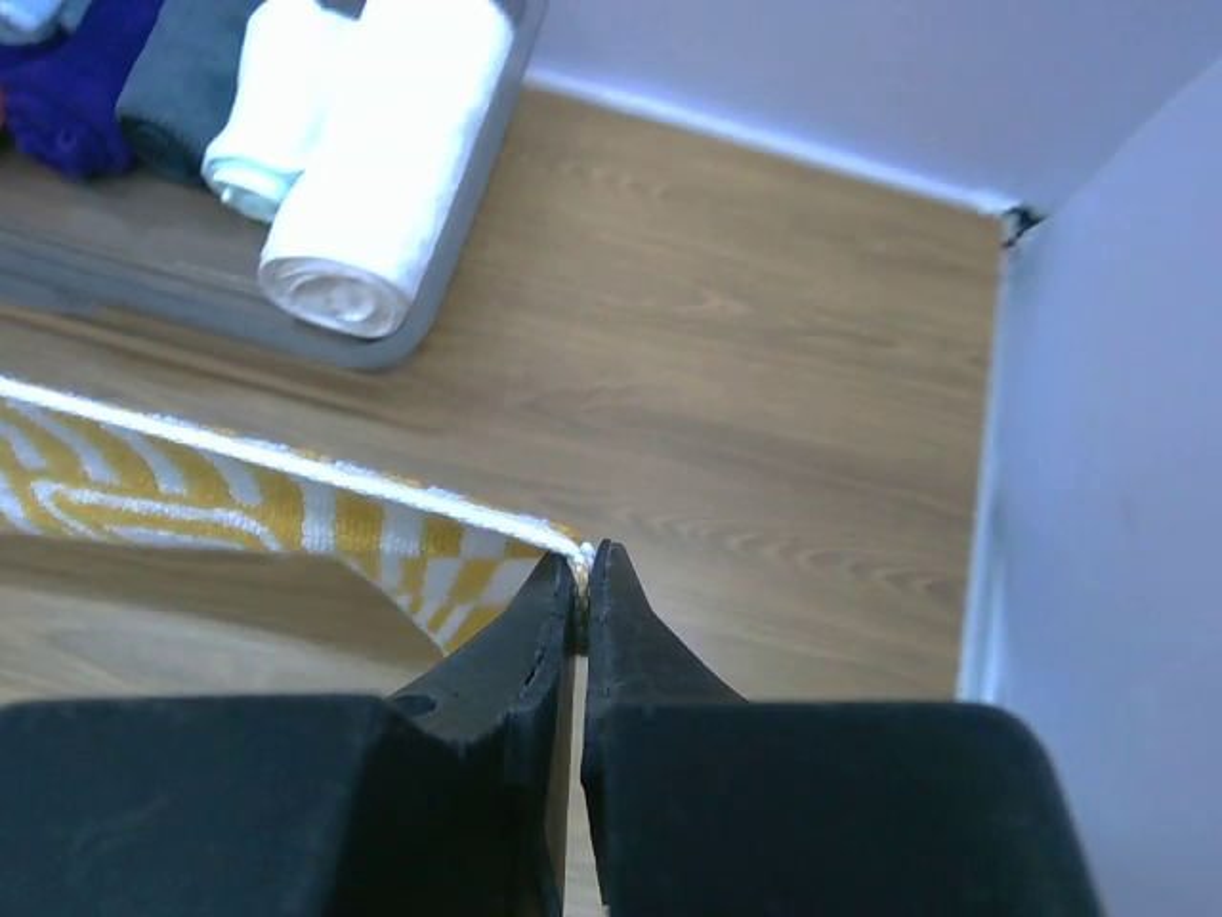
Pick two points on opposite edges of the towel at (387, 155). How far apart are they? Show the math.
Actual span ≈ 8.8 cm
Edges: (323, 130), (458, 184)
Span in the image = √((458 - 323)² + (184 - 130)²) = 145 px
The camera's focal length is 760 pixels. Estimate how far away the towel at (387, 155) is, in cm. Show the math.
Distance = focal length × actual span / span in the image = 760 × 8.8 / 145 = 46.1 cm
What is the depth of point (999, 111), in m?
0.53
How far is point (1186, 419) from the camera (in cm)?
39.7
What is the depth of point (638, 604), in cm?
10.9
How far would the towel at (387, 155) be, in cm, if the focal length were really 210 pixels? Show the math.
Distance = focal length × actual span / span in the image = 210 × 8.8 / 145 = 12.7 cm
